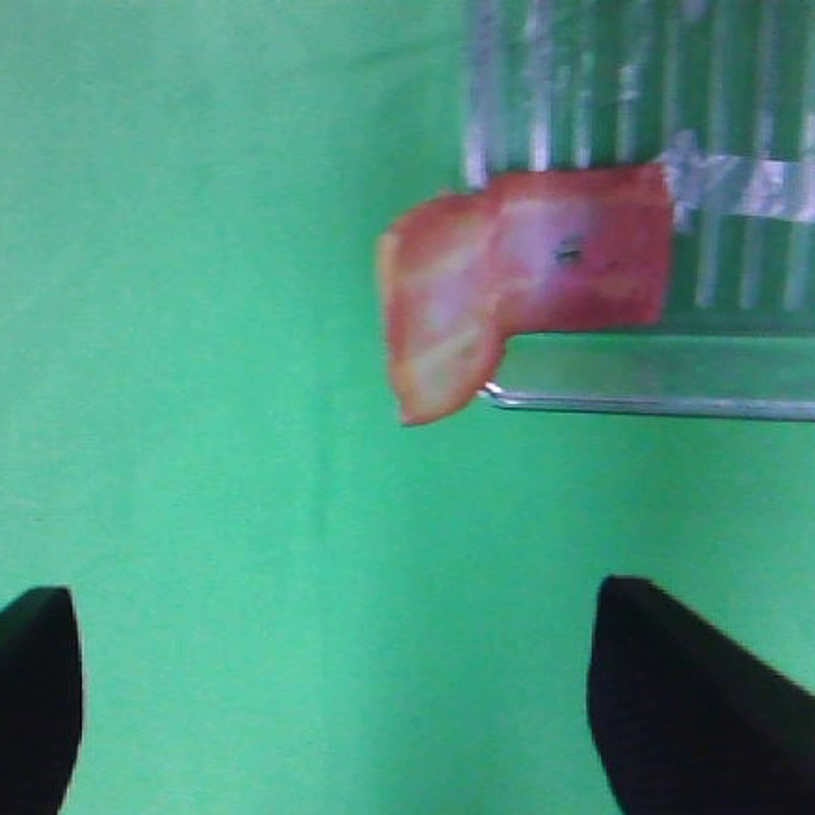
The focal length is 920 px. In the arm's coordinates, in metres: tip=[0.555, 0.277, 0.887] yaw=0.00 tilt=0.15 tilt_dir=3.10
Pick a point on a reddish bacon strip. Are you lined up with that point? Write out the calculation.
Reddish bacon strip: at (555, 250)
Going straight down, the gripper lands at: (405, 332)
Offset right in the picture ≈ 0.039 m
Offset up in the picture ≈ 0.027 m
Picture right, in the arm's axes = (cos(yaw), sin(yaw)) = (cos(0.00), sin(0.00)) = (1.000, 0.000)
Picture up, in the arm's axes = (-sin(yaw), cos(yaw)) = (0.000, 1.000)
Move = offset right · picture right + offset up · picture up = 0.039 · (1.000, 0.000) + 0.027 · (0.000, 1.000) = (0.039, 0.027) m
New position = tip + move = (0.555, 0.277) + (0.039, 0.027) = (0.594, 0.304) m
Length of the move = √(0.039² + 0.027²) = 0.047 m
Lined up (within 0.02 m)? 0.047 ≥ 0.02, so no
